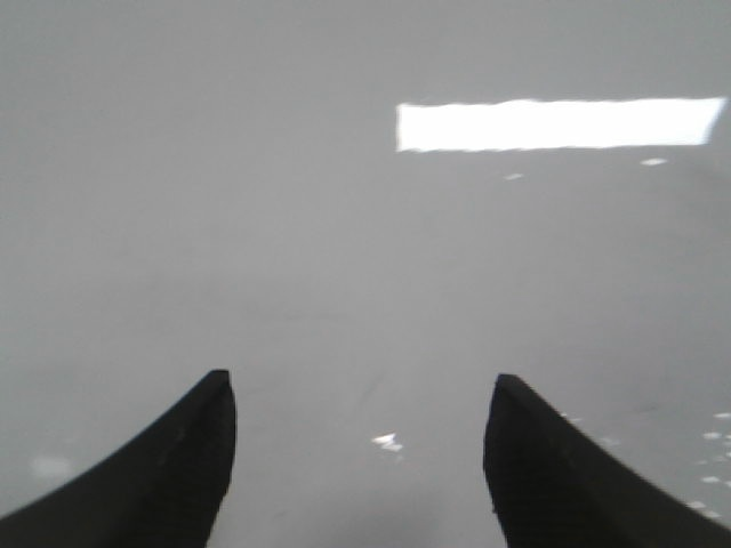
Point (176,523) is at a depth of 7.9 cm.
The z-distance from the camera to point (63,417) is 20.4 cm.
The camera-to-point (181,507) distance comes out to 8.1 cm.
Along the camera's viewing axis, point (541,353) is 19.6 cm out.
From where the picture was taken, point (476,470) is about 19.0 cm away.
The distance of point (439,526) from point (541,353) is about 6.7 cm.
